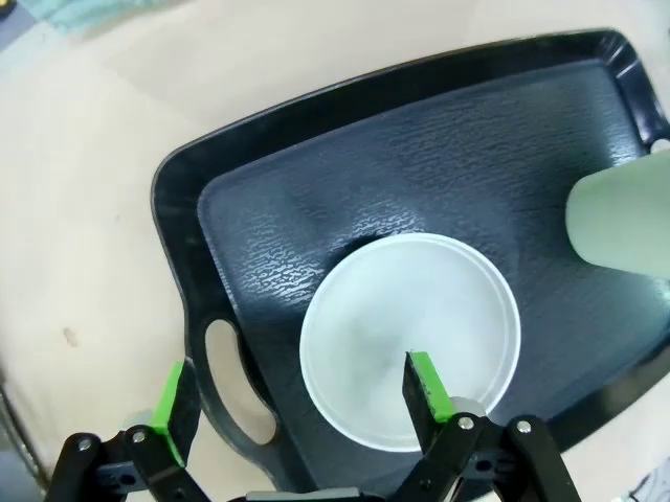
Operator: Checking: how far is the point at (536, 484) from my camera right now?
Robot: About 0.073 meters.
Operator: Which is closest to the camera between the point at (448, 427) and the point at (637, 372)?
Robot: The point at (448, 427).
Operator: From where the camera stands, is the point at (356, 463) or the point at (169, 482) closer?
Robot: The point at (169, 482).
